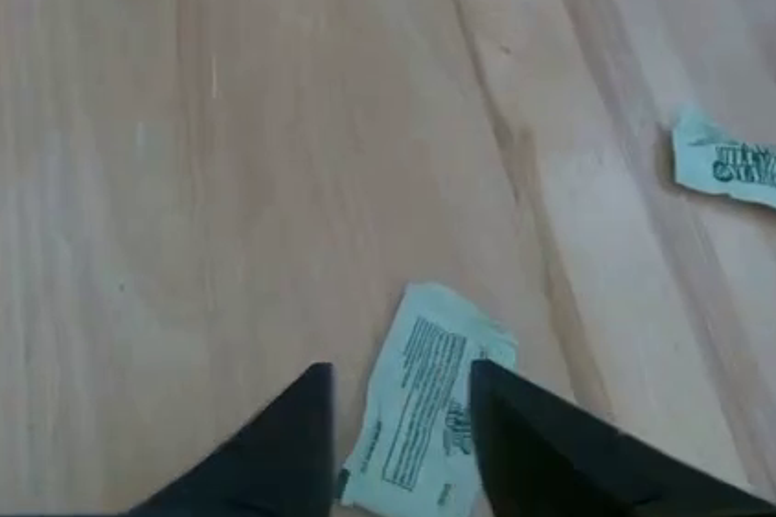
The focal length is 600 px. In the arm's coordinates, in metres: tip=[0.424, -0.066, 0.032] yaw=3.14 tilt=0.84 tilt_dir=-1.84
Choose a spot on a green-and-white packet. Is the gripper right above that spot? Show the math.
Green-and-white packet: at (409, 479)
Spot straight below the gripper: (343, 421)
Gap right in the image ≈ 0.016 m
Gap up in the image ≈ -0.013 m
Image right, in the arm's axes = (cos(yaw), sin(yaw)) = (cos(3.14), sin(3.14)) = (-1.000, 0.002)
Image up, in the arm's axes = (-sin(yaw), cos(yaw)) = (-0.002, -1.000)
Move = gap right × image right + gap up × image up = 0.016 × (-1.000, 0.002) + (-0.013) × (-0.002, -1.000) = (-0.016, 0.013) m
New position = tip + move = (0.424, -0.066) + (-0.016, 0.013) = (0.408, -0.053) m
Length of the move = √((-0.016)² + 0.013²) = 0.021 m
Lined up (within 0.02 m)? 0.021 ≥ 0.02, so no
